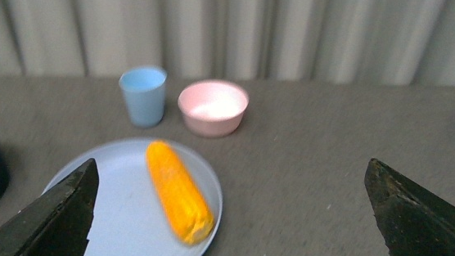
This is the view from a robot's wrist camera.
The jaws are nearer to one of the corn and the plate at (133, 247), namely the corn.
